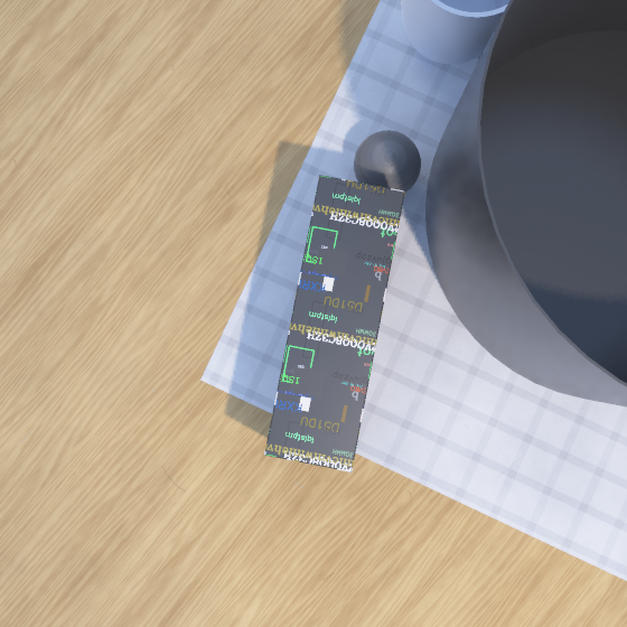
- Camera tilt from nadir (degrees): 3 deg
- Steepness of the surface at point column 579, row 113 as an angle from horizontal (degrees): 0 deg
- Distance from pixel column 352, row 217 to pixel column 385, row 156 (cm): 6cm
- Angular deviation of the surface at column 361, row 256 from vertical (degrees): 90 deg
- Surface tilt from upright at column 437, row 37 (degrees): 2 deg
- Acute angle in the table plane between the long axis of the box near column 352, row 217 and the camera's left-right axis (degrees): 79 deg
